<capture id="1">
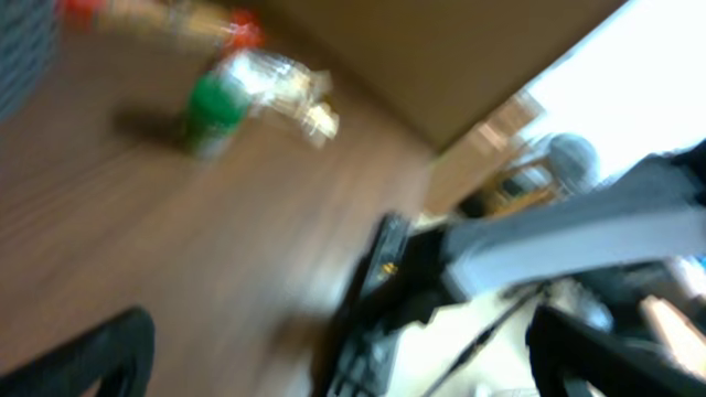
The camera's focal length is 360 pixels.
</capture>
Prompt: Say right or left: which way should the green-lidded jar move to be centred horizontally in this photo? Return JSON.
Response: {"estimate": "right"}

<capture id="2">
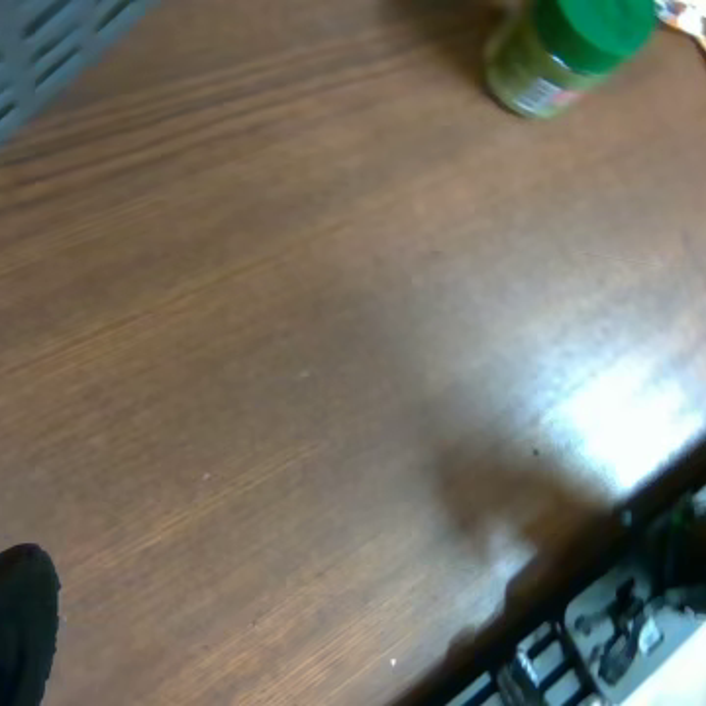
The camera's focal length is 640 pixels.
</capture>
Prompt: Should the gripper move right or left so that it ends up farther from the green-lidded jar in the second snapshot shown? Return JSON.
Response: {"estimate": "left"}

